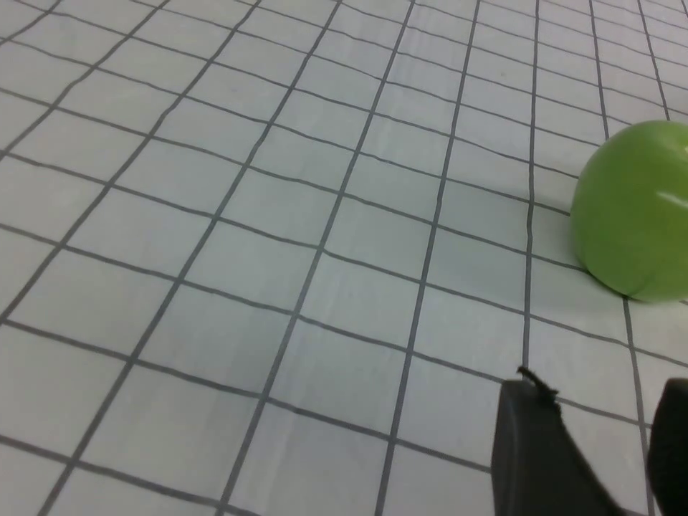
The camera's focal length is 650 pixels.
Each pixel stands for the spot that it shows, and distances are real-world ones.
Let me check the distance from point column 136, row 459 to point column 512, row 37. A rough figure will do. 40 cm.
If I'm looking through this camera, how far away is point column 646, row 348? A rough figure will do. 29 cm.
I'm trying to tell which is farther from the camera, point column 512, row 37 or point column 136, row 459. Point column 512, row 37.
